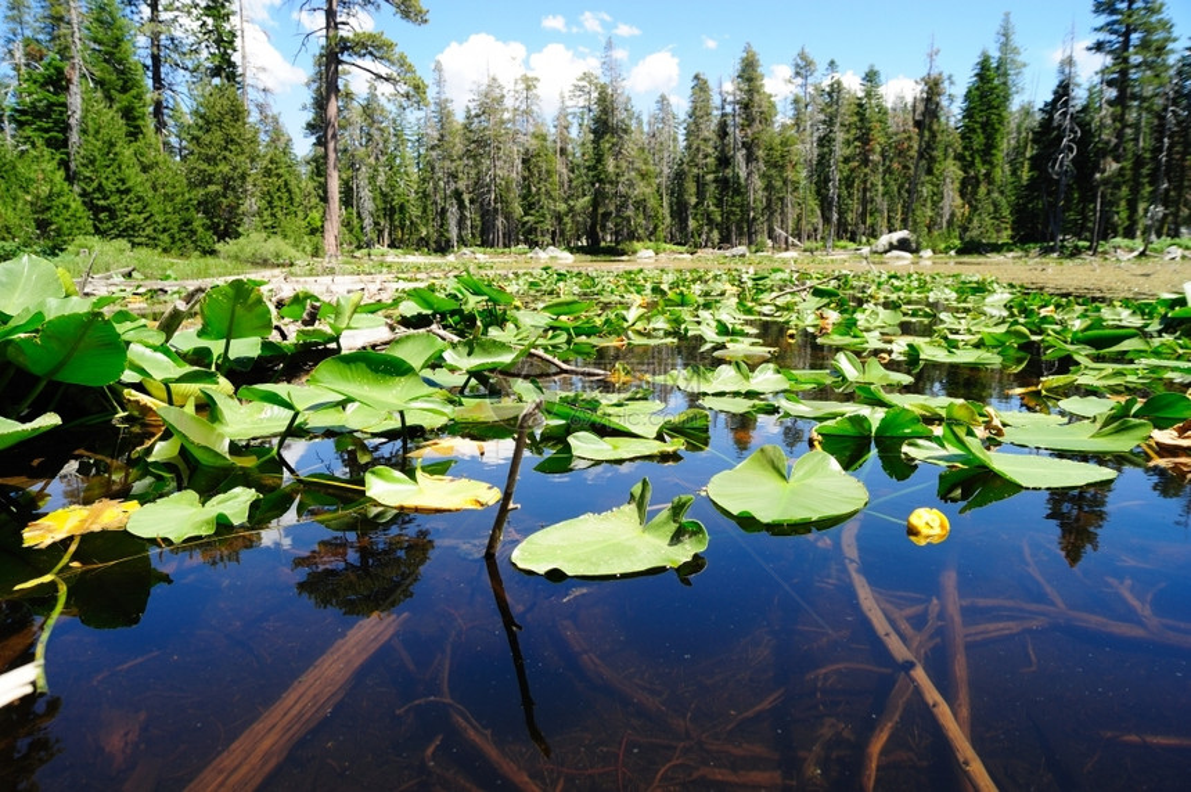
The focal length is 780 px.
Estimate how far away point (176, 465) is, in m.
1.213
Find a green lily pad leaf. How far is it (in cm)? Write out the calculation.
Location: (1006, 463)
Endpoints: (906, 443), (1111, 479)
Span in pixels = √((1111 − 906)² + (479 − 443)²) = 208 px
Real span ≈ 29.3 cm
Depth = focal length × real span / span in pixels = 780 × 29.3 / 208 = 109.9 cm
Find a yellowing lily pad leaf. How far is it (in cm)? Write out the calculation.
Location: (615, 540)
Endpoints: (511, 558), (702, 526)
Span in pixels = √((702 − 511)² + (558 − 526)²) = 194 px
Real span ≈ 22.1 cm
Depth = focal length × real span / span in pixels = 780 × 22.1 / 194 = 88.9 cm
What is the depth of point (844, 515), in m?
1.002
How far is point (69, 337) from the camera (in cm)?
102.1
